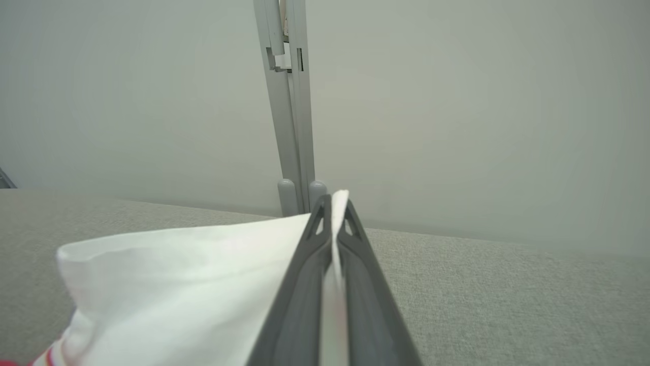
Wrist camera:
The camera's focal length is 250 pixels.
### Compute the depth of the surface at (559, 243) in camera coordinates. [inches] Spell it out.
twenty inches

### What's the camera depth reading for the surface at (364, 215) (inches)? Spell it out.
twenty-three inches

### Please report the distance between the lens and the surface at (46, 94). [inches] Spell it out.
twenty-two inches

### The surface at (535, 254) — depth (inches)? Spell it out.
ten inches

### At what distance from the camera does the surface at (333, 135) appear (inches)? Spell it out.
twenty inches

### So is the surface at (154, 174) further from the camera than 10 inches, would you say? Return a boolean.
true

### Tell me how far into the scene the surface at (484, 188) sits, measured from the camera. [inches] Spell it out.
nineteen inches

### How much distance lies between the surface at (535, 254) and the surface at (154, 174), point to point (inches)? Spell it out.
thirty inches

